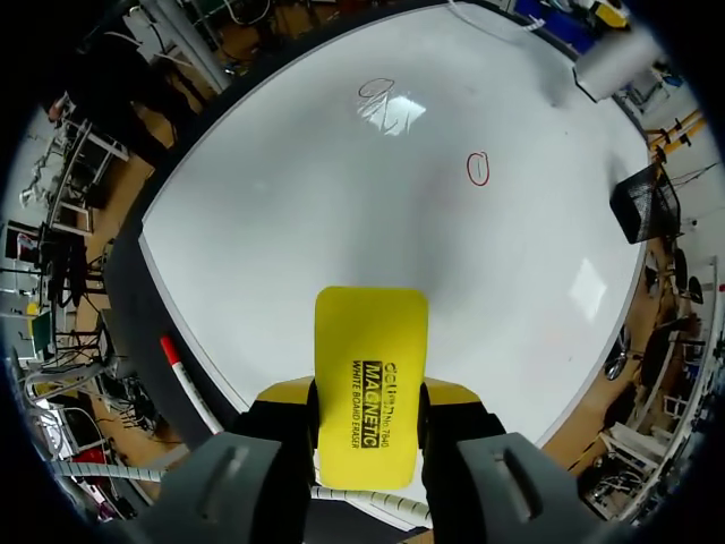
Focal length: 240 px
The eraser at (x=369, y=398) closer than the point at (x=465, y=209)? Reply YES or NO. YES.
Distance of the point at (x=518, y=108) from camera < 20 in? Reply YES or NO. YES.
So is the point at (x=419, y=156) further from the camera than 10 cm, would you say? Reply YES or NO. YES.
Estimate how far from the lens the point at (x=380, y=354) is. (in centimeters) 8.9 cm.
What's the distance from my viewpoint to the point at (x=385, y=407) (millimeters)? 86 mm.
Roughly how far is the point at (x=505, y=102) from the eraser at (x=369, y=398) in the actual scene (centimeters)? 34.0 cm.
